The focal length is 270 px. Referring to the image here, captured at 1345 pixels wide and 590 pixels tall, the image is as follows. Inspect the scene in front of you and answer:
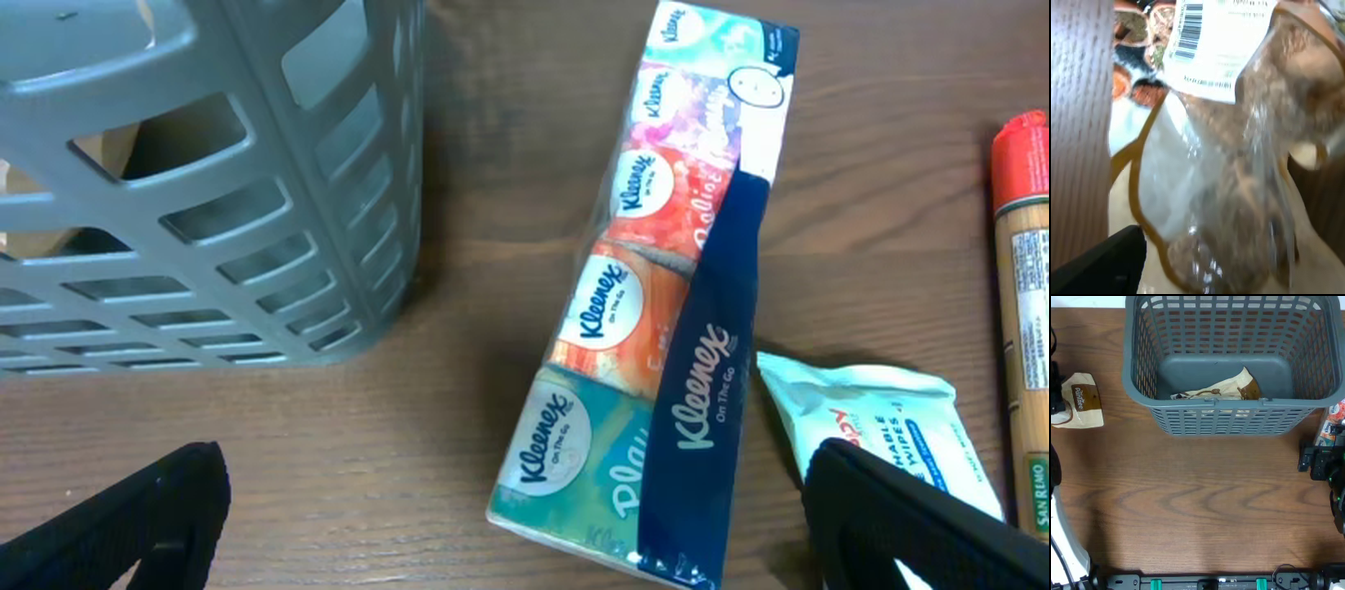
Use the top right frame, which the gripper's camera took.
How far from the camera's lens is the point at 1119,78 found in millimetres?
128

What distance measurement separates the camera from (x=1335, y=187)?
144 mm

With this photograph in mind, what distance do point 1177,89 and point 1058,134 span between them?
67 millimetres

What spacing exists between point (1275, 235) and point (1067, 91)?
0.376 ft

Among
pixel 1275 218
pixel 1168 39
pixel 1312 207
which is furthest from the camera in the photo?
pixel 1312 207

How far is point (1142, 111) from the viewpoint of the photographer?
12.9cm

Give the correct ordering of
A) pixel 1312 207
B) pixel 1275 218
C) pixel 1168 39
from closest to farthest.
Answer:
pixel 1275 218 → pixel 1168 39 → pixel 1312 207

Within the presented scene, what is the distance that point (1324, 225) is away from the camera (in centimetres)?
15.0

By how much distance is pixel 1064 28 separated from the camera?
129 millimetres

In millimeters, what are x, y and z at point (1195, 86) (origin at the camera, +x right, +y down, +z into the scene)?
(-1, -24, 108)

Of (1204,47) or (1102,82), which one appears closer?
(1204,47)

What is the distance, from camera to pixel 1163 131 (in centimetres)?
12.7

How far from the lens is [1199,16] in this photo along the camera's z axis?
10.6 centimetres

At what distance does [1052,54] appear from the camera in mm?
132

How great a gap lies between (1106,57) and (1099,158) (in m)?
0.050

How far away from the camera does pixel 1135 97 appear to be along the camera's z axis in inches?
5.06

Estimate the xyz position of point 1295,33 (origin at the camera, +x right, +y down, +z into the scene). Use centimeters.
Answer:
(3.2, -3.7, 8.3)

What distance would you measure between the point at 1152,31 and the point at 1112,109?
0.040 m

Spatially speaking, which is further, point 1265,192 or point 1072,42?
point 1072,42

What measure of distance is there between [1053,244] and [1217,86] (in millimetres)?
127

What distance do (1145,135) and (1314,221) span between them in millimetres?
108

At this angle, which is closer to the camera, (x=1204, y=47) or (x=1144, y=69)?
(x=1204, y=47)

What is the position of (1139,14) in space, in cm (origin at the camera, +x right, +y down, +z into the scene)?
(-2.6, -5.9, 12.5)
